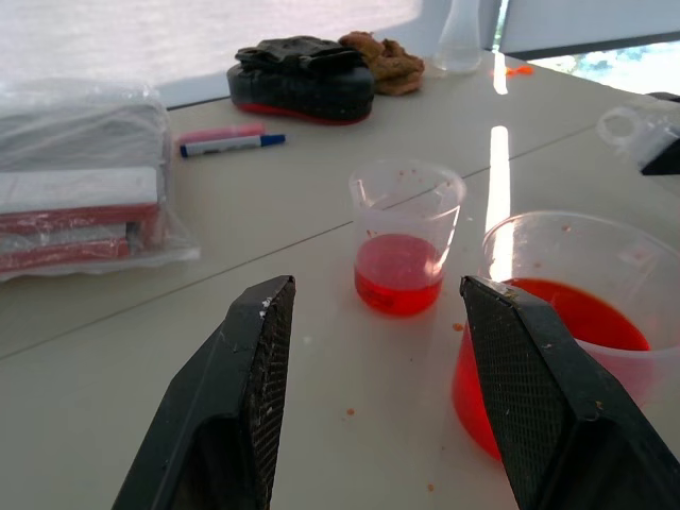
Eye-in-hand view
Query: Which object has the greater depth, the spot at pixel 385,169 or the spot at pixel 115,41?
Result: The spot at pixel 115,41
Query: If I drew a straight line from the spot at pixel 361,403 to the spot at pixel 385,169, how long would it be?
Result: Around 16.4 centimeters
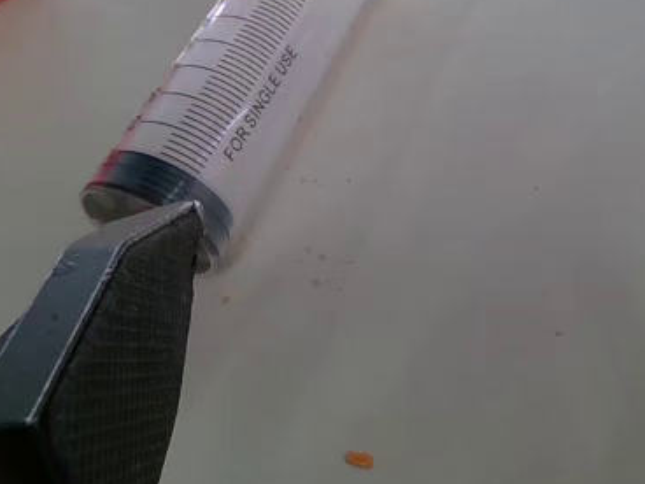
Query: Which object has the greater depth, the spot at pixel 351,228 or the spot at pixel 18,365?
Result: The spot at pixel 351,228
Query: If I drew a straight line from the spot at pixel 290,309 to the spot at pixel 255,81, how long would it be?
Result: Around 5.9 centimeters
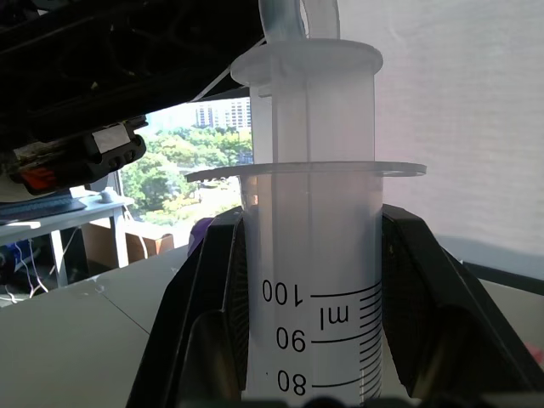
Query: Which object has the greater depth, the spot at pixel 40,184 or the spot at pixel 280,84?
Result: The spot at pixel 40,184
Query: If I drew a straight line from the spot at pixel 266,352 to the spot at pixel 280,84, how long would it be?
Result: Around 6.4 centimeters
